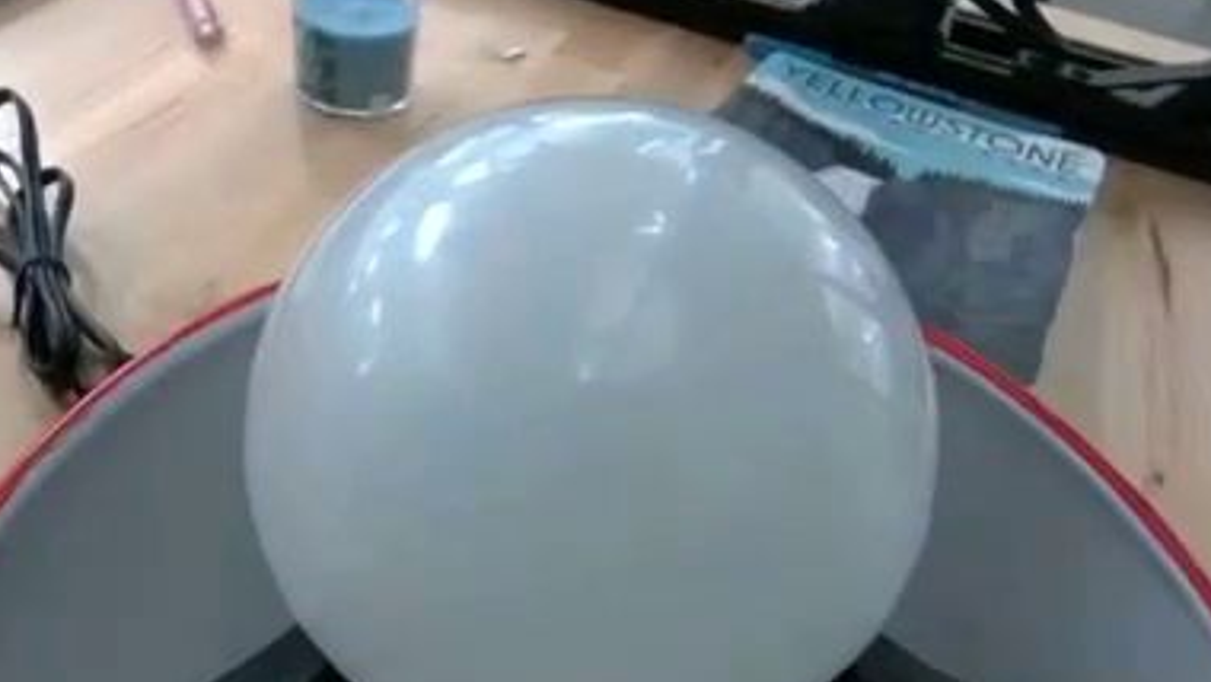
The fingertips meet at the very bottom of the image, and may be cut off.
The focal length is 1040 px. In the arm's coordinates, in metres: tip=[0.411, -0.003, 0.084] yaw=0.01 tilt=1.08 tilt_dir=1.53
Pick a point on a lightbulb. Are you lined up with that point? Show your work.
Lightbulb: at (591, 450)
Where the gripper would land if it went straight down: (578, 666)
Gap right in the image ≈ -0.008 m
Gap up in the image ≈ -0.014 m, after correcting for the viewing angle (in raw pixels, the point is above the landing spot)
Image right, in the arm's axes = (cos(yaw), sin(yaw)) = (cos(0.01), sin(0.01)) = (1.000, 0.010)
Image up, in the arm's axes = (-sin(yaw), cos(yaw)) = (-0.010, 1.000)
Move = gap right * image right + gap up * image up = -0.008 * (1.000, 0.010) + (-0.014) * (-0.010, 1.000) = (-0.008, -0.014) m
Target = tip + move = (0.411, -0.003) + (-0.008, -0.014) = (0.403, -0.017) m
Length of the move = sqrt((-0.008)^2 + (-0.014)^2) = 0.016 m
Lined up (within 0.02 m)? 0.016 < 0.02, so yes
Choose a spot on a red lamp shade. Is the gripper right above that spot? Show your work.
Red lamp shade: at (1053, 572)
Where the gripper would land if it went straight down: (578, 666)
Gap right in the image ≈ 0.054 m
Gap up in the image ≈ 0.011 m
Image right, in the arm's axes = (cos(yaw), sin(yaw)) = (cos(0.01), sin(0.01)) = (1.000, 0.010)
Image up, in the arm's axes = (-sin(yaw), cos(yaw)) = (-0.010, 1.000)
Move = gap right * image right + gap up * image up = 0.054 * (1.000, 0.010) + 0.011 * (-0.010, 1.000) = (0.054, 0.012) m
Target = tip + move = (0.411, -0.003) + (0.054, 0.012) = (0.465, 0.009) m
Length of the move = sqrt(0.054^2 + 0.012^2) = 0.055 m
Lined up (within 0.02 m)? 0.055 >= 0.02, so no
